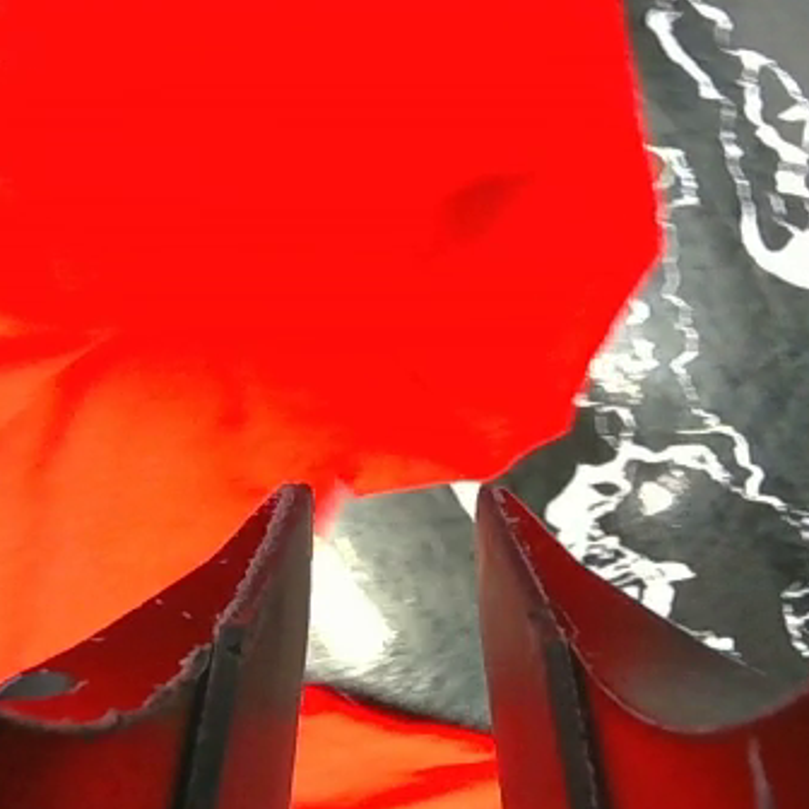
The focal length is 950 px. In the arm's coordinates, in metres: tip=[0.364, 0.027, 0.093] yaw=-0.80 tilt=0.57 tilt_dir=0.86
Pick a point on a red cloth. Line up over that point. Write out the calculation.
Red cloth: at (116, 167)
Spot straight below the gripper: (413, 369)
Gap right in the image ≈ -0.066 m
Gap up in the image ≈ 0.049 m
Image right, in the arm's axes = (cos(yaw), sin(yaw)) = (cos(-0.80), sin(-0.80)) = (0.697, -0.717)
Image up, in the arm's axes = (-sin(yaw), cos(yaw)) = (0.717, 0.697)
Move = gap right × image right + gap up × image up = -0.066 × (0.697, -0.717) + 0.049 × (0.717, 0.697) = (-0.011, 0.081) m
Target = tip + move = (0.364, 0.027) + (-0.011, 0.081) = (0.353, 0.108) m
Length of the move = √((-0.011)² + 0.081²) = 0.082 m
Lined up already (within 0.02 m)? 0.082 ≥ 0.02, so no
